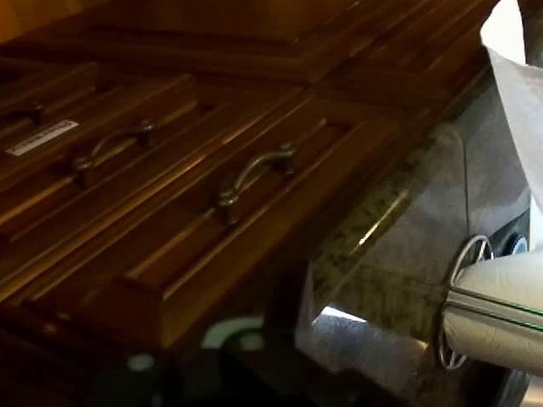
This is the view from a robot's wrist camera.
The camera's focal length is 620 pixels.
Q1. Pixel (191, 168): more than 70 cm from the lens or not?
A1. No.

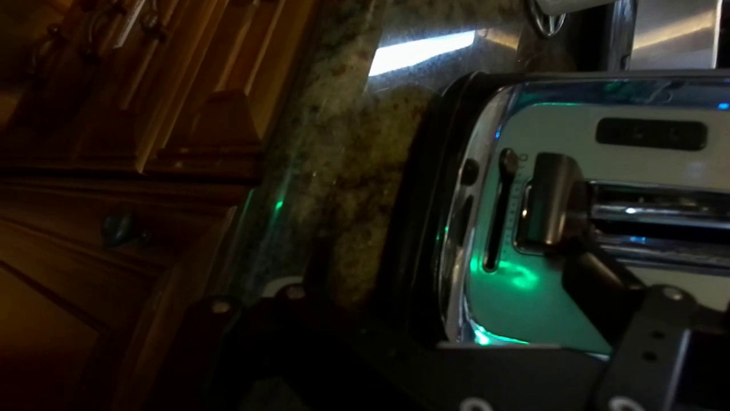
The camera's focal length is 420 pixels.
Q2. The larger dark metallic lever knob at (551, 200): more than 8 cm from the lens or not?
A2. Yes.

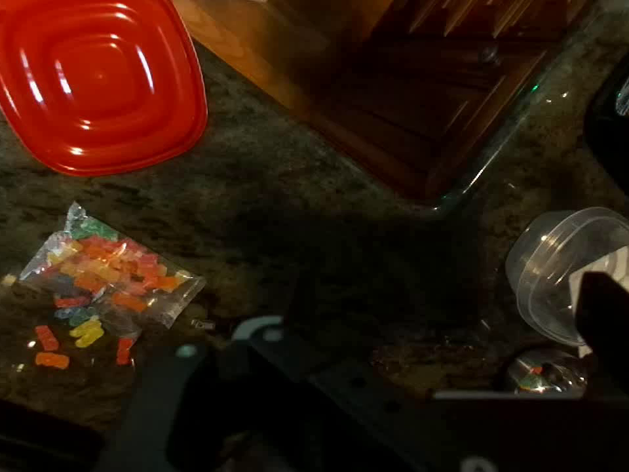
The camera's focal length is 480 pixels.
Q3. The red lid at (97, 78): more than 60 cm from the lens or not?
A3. No.

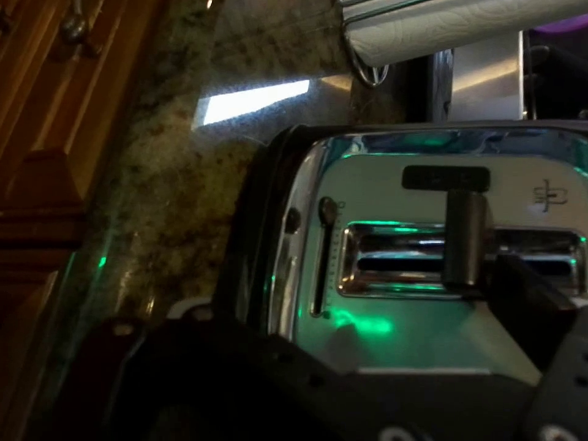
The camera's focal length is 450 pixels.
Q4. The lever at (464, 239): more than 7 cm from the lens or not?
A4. Yes.

